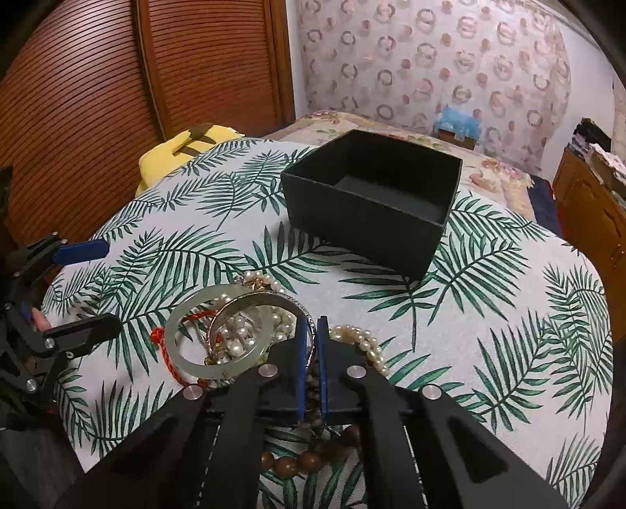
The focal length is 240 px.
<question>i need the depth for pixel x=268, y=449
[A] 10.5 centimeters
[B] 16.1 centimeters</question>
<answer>A</answer>
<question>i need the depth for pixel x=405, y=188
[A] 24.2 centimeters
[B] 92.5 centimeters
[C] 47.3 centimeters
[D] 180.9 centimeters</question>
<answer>A</answer>
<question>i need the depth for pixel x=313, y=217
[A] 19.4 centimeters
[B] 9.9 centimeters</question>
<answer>A</answer>
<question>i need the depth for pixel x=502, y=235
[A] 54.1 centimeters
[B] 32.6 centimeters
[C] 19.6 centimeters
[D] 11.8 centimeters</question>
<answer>C</answer>
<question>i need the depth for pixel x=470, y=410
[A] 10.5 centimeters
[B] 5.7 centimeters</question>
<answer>A</answer>
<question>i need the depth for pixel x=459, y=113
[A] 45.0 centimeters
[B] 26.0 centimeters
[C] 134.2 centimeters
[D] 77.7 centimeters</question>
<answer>C</answer>
